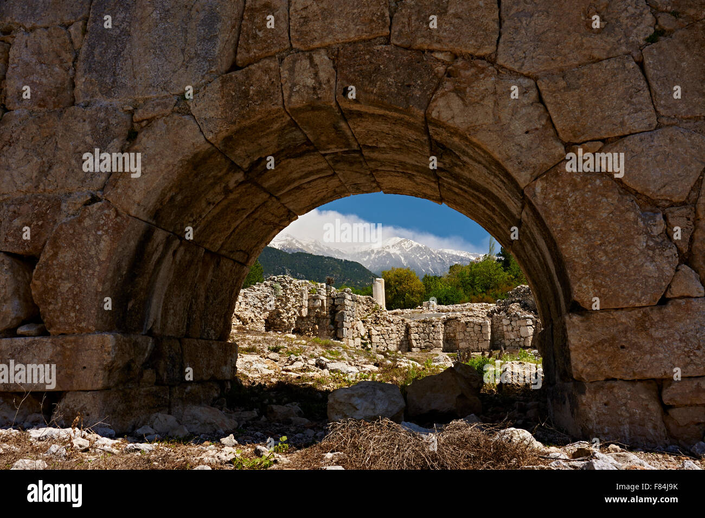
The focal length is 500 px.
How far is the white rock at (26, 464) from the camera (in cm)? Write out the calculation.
Endpoints: (12, 466), (47, 466)
Real size ≈ 20.9 cm
Size in the image = 47 - 12 = 35 px
Depth = focal length · real size / size in the image = 500 · 20.9 / 35 = 298.6 cm
